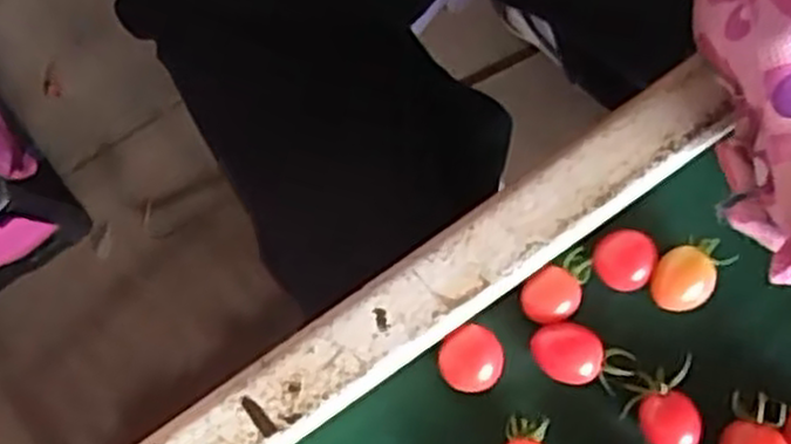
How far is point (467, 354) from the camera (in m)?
0.36
